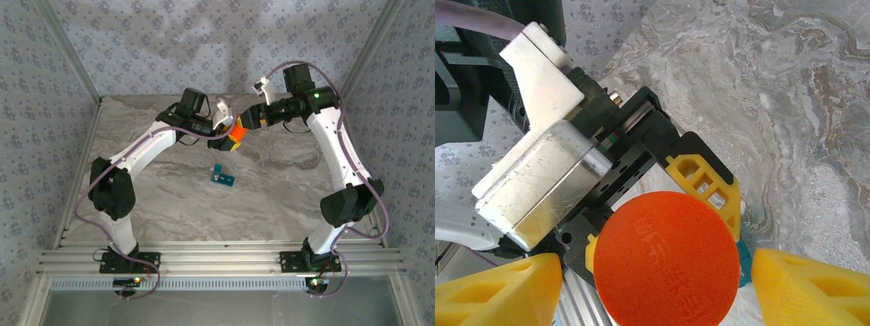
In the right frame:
Give an estimate of the distance between pixel 827,26 and pixel 519,299.
a: 53.1 centimeters
b: 30.8 centimeters
c: 17.9 centimeters
Answer: a: 53.1 centimeters
Give an estimate of the distance between pixel 742,102 and pixel 497,270.
a: 11.5 centimeters
b: 45.1 centimeters
c: 22.8 centimeters
d: 89.5 centimeters
Answer: b: 45.1 centimeters
Give an estimate of the distance between pixel 732,22 and pixel 700,59.
a: 21.4 centimeters
b: 14.1 centimeters
c: 9.3 centimeters
d: 32.4 centimeters
Answer: c: 9.3 centimeters
distance camera pixel 742,102
a: 26.0 centimeters
b: 45.8 centimeters
c: 80.9 centimeters
Answer: b: 45.8 centimeters
please estimate depth for pixel 827,26
a: 68.5 centimeters
b: 41.7 centimeters
c: 112.7 centimeters
Answer: b: 41.7 centimeters
Is pixel 600,54 more than 30 centimeters from where the picture was taken?
a: Yes
b: No
Answer: a: Yes
For my depth test, please say which of pixel 732,22 and pixel 497,270 is the farther object.
a: pixel 497,270
b: pixel 732,22
Answer: b: pixel 732,22
